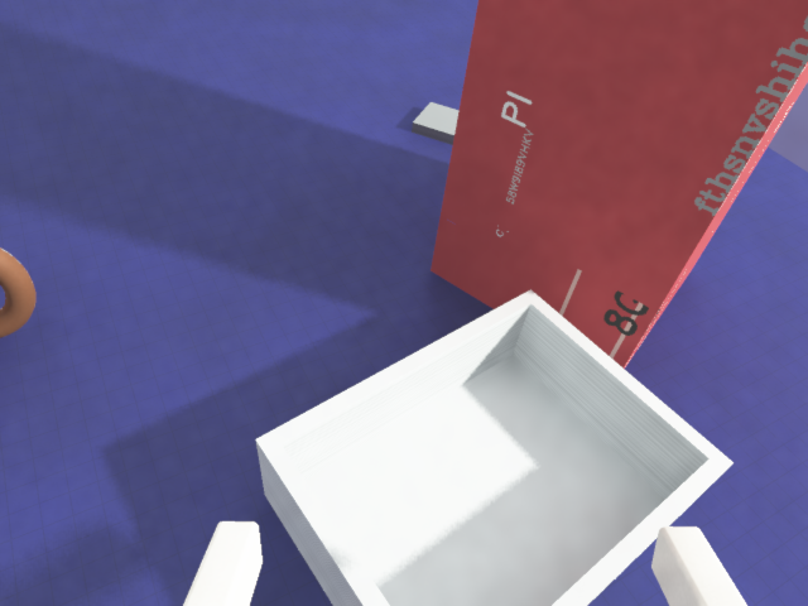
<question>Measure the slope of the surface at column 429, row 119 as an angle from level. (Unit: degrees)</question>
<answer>0</answer>
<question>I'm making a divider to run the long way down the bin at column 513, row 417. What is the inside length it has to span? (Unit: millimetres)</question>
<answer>116</answer>
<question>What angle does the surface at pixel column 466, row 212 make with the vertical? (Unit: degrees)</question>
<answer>0</answer>
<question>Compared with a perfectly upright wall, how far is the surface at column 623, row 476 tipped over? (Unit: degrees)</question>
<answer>90</answer>
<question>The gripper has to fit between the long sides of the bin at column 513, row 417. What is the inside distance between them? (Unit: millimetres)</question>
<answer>85</answer>
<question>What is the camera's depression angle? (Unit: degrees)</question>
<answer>46</answer>
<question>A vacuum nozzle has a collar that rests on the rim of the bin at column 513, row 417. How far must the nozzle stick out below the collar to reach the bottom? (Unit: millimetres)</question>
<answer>34</answer>
